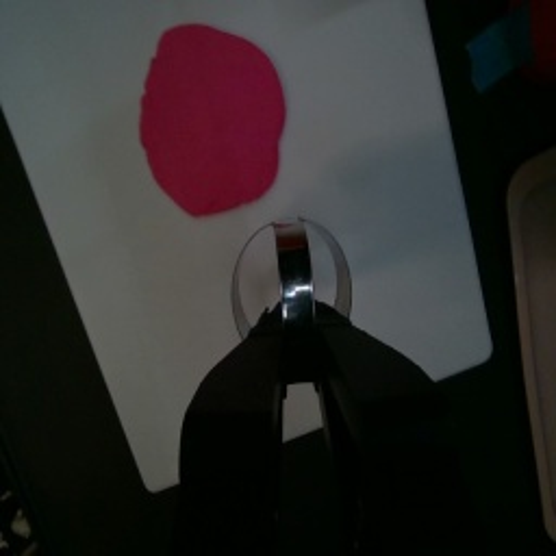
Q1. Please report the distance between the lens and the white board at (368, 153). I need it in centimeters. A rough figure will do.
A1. 20 cm.

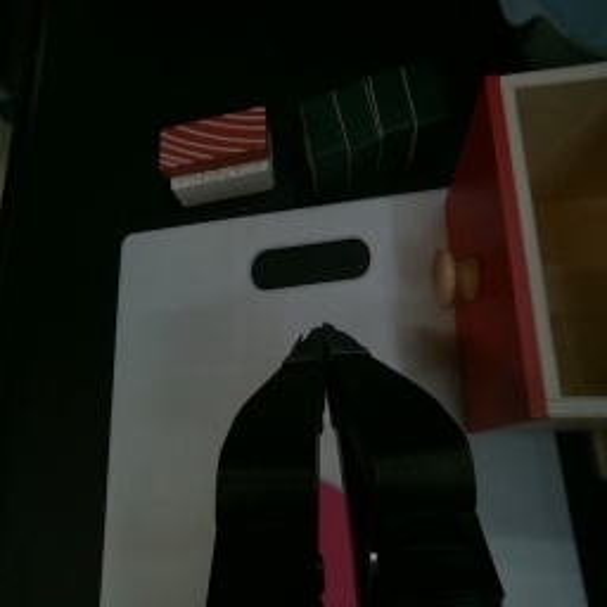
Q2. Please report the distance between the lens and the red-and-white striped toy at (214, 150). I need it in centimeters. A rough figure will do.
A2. 22 cm.

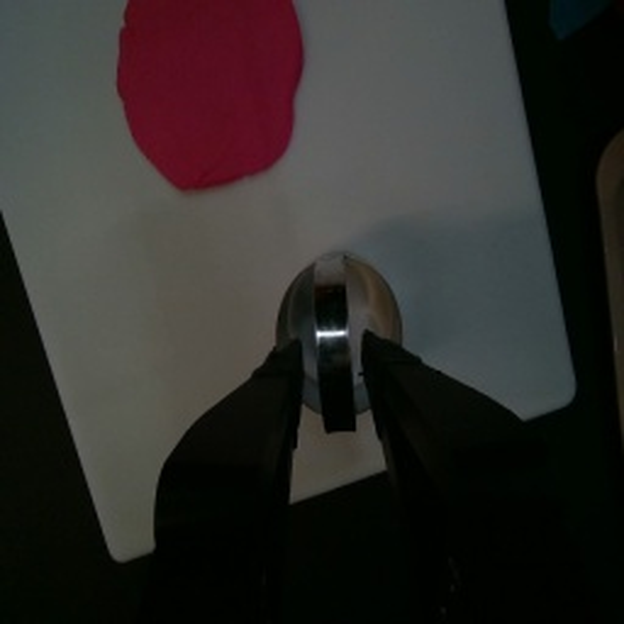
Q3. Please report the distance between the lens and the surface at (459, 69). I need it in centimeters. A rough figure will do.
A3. 18 cm.

